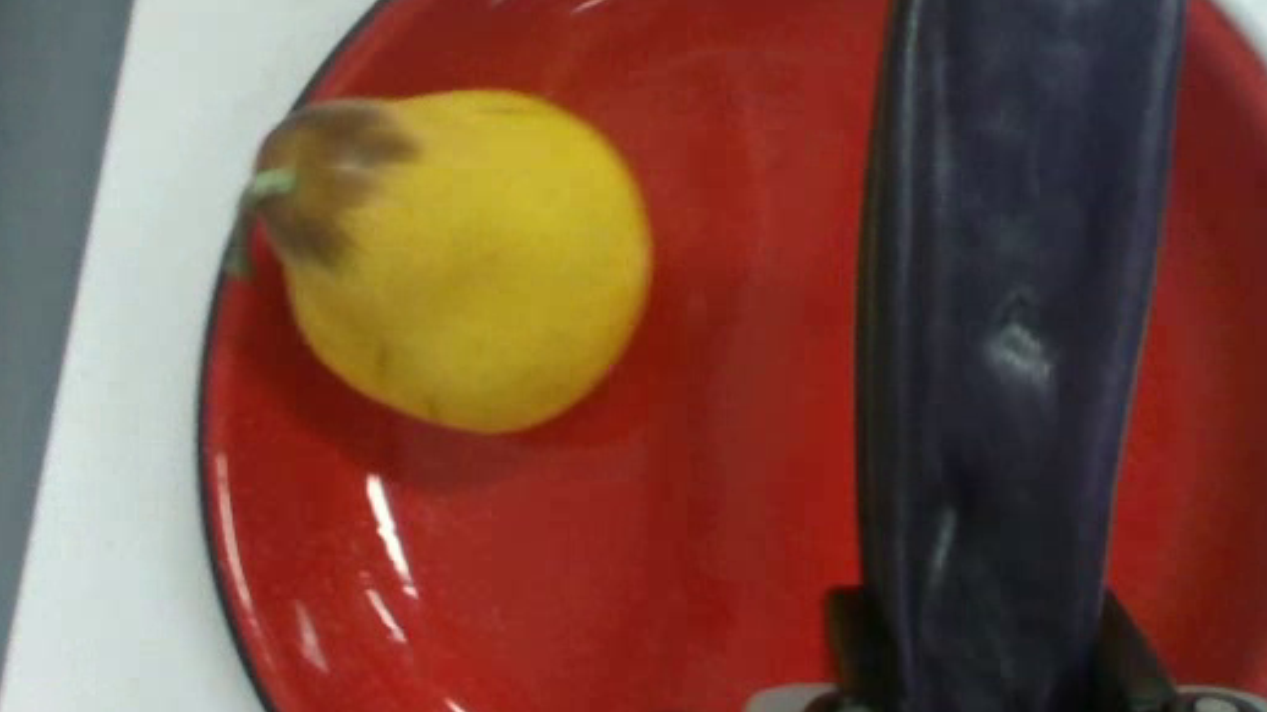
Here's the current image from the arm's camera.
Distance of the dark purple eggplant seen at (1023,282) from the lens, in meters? Roughly 0.156 meters from the viewpoint.
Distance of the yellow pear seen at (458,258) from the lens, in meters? Roughly 0.278 meters from the viewpoint.
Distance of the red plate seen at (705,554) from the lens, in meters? Roughly 0.335 meters from the viewpoint.
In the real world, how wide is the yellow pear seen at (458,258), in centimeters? roughly 8.1 centimeters
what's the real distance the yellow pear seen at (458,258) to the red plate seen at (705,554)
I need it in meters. Best guess: 0.096 meters.
